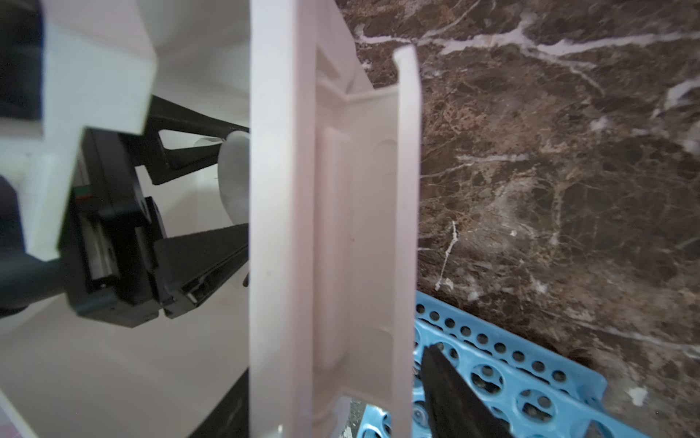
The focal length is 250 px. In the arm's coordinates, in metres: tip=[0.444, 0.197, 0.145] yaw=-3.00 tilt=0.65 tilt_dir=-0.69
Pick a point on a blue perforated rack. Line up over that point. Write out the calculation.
Blue perforated rack: at (540, 391)
Where the gripper would land: (414, 282)
Error right in the image: about 0.076 m
Error up in the image: about -0.035 m
Image right, in the arm's axes = (cos(yaw), sin(yaw)) = (cos(-3.00), sin(-3.00)) = (-0.990, -0.141)
Image up, in the arm's axes = (-sin(yaw), cos(yaw)) = (0.141, -0.990)
Move = error right * image right + error up * image up = 0.076 * (-0.990, -0.141) + (-0.035) * (0.141, -0.990) = (-0.080, 0.024) m
Target = tip + move = (0.444, 0.197) + (-0.080, 0.024) = (0.364, 0.221) m
Length of the move = sqrt((-0.080)^2 + 0.024^2) = 0.084 m
Lined up before moving (within 0.02 m)? 0.084 >= 0.02, so no
